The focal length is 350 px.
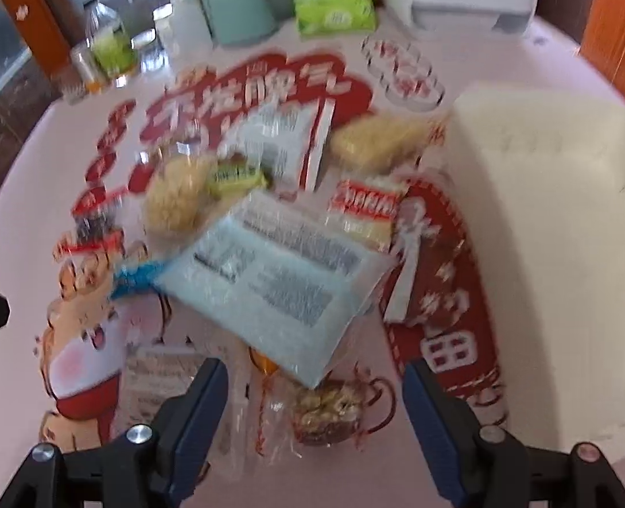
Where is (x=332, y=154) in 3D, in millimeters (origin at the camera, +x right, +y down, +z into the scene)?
(19, -100, 343)

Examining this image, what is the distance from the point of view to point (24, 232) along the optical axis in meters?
0.391

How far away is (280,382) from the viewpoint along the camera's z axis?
0.251 meters

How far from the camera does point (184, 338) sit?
0.278m

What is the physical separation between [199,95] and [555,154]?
484 millimetres

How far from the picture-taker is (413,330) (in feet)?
0.845

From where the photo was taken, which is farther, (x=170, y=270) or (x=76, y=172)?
(x=76, y=172)

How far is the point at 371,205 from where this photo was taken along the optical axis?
0.990 feet

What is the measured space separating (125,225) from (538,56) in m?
0.686

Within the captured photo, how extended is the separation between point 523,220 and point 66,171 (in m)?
0.611

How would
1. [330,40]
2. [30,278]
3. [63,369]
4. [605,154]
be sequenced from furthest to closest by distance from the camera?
[330,40]
[30,278]
[605,154]
[63,369]

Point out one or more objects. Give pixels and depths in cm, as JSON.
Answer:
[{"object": "small green wrapper", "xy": [236, 177], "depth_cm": 33.1}, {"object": "green tissue box", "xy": [334, 4], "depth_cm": 47.0}, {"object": "cream plastic bin", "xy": [595, 245], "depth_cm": 26.4}, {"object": "teal canister", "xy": [239, 7], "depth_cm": 47.2}, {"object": "bright blue wrapper", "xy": [136, 277], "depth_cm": 28.8}, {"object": "red-and-white cookie packet", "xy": [365, 211], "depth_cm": 30.0}]

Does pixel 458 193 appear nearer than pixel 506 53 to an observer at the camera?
Yes

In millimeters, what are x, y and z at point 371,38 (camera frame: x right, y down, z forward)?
(95, -357, 496)

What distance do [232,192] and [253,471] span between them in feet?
0.812

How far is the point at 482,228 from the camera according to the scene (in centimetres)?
24.9

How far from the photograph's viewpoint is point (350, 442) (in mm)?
222

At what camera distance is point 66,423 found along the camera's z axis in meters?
0.247
